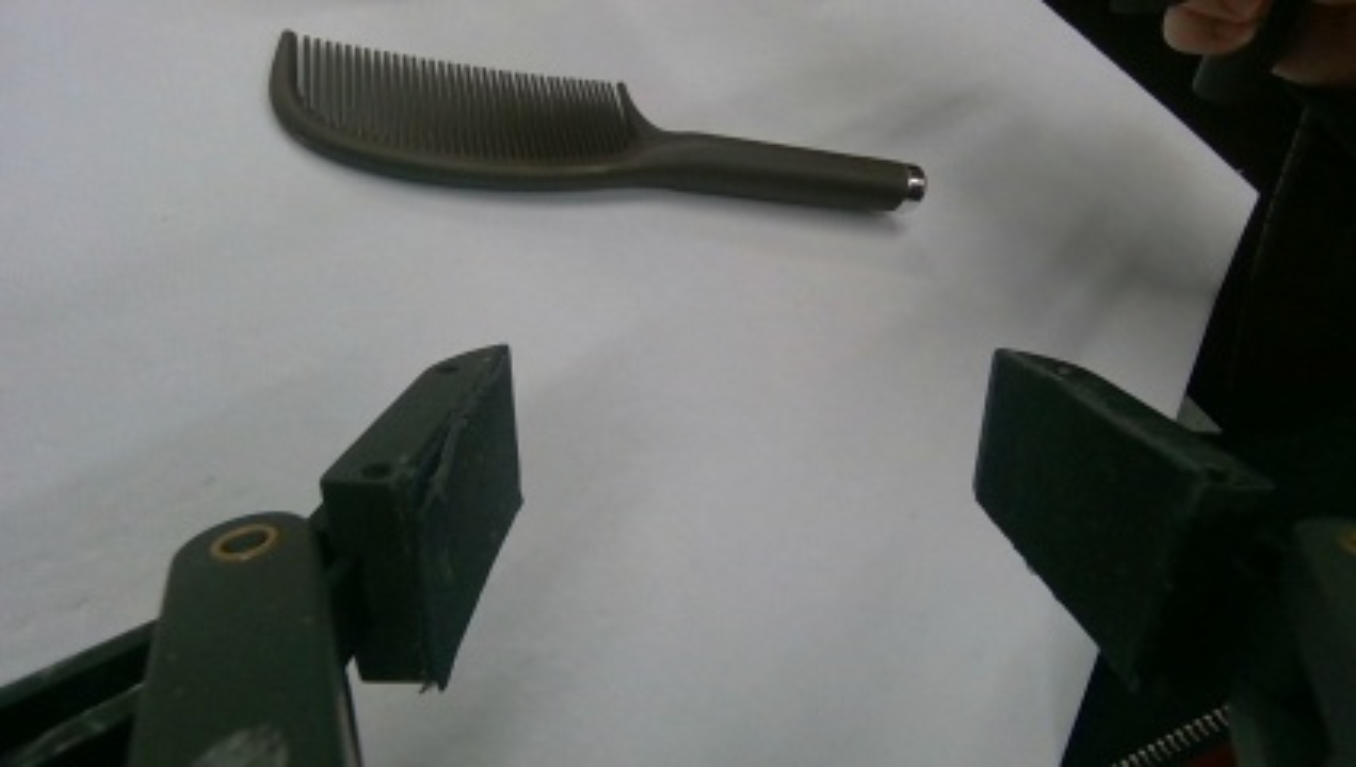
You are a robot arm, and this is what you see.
Question: Compared with the handle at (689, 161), is the comb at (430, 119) on the right or the left in the picture?
Answer: left

Question: Is the handle narrow enough for the robot's fingers, which open to 3 cm?
Answer: Yes.

